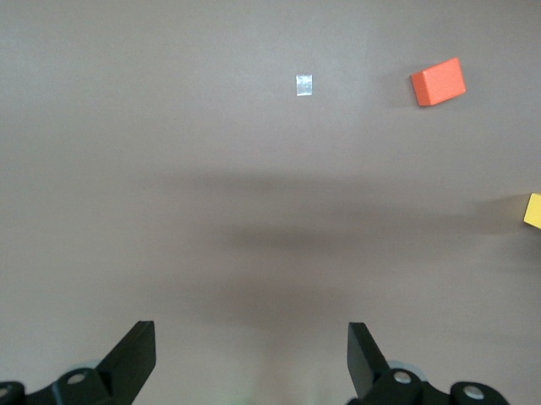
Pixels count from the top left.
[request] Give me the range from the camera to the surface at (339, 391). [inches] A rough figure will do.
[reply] 26in
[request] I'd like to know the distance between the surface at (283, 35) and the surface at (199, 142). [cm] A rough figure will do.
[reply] 21cm
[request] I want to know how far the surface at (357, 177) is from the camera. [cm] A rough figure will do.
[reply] 54cm
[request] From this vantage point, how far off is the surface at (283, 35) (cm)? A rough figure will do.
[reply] 49cm
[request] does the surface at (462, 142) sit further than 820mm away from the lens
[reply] no
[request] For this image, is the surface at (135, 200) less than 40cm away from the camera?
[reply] no
